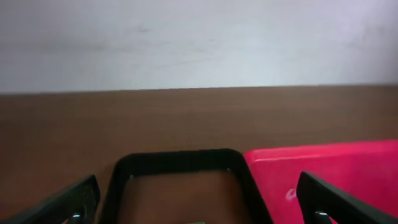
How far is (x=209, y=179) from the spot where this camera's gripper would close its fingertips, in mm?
230

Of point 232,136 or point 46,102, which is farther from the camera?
point 46,102

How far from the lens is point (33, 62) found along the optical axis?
0.531 meters

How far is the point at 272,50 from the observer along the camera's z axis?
1.997 feet

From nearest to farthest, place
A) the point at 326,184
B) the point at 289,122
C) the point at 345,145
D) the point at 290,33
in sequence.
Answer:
the point at 326,184 < the point at 345,145 < the point at 289,122 < the point at 290,33

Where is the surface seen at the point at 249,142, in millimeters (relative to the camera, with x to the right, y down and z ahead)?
(100, 60, 403)

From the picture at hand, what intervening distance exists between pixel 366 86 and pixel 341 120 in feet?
1.103

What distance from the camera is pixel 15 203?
0.886 ft

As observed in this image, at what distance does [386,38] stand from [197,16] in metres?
0.615

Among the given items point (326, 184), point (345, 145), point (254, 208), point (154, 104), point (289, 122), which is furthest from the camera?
point (154, 104)

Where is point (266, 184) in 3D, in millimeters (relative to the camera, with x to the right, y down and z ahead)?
(104, 112, 312)

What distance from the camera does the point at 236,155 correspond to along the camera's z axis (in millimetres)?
314

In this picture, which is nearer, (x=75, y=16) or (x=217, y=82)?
(x=75, y=16)

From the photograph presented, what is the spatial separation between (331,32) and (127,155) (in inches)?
26.41

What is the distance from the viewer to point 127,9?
503 mm

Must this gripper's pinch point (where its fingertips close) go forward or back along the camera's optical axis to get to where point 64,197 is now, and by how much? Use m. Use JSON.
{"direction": "back", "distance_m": 0.023}

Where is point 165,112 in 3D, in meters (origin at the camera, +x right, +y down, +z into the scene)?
(-0.084, 0.001, 0.494)

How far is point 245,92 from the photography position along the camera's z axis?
2.005ft

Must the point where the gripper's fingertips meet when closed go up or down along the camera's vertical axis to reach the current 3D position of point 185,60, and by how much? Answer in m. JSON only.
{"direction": "up", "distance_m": 0.184}

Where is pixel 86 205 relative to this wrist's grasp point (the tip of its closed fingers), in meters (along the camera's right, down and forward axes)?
(-0.047, 0.006, -0.010)

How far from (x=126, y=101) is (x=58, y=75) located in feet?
0.687

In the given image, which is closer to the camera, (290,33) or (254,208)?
(254,208)

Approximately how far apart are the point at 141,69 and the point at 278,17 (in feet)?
1.365

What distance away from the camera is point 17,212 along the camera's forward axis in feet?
0.855

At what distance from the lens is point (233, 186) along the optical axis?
0.304 m

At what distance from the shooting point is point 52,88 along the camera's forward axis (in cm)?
57.0

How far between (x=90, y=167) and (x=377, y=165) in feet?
1.634
